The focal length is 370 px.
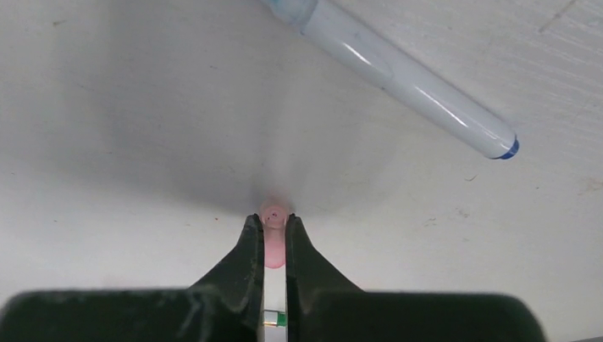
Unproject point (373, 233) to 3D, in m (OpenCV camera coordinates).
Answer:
(0.032, 0.028, 0.165)

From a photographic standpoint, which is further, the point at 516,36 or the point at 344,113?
the point at 344,113

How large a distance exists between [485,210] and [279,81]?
100 millimetres

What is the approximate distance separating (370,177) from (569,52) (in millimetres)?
64

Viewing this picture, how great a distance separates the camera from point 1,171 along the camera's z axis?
134mm

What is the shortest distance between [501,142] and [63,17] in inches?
4.57

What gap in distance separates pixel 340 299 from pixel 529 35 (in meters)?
0.080

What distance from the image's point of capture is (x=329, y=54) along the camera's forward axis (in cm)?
8.5

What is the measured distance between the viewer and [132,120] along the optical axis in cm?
10.9

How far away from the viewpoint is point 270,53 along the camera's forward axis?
0.088 metres

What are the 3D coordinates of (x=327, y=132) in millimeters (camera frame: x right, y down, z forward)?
(8, -11, 111)

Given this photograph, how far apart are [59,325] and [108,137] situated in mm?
97

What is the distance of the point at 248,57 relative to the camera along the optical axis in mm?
89

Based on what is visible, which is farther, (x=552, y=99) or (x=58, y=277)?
(x=58, y=277)

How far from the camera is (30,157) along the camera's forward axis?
12.6cm

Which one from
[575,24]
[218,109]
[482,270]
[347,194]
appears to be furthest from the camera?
[482,270]

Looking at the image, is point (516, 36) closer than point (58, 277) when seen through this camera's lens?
Yes

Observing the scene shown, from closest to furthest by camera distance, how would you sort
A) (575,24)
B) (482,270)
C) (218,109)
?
1. (575,24)
2. (218,109)
3. (482,270)

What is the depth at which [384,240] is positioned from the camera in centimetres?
17.0

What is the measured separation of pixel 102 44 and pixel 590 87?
4.79 inches

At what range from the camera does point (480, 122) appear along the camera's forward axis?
3.94 inches

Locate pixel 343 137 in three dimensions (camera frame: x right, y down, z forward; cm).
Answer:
(1.3, -1.0, 11.3)

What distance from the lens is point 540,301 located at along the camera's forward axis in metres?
0.234
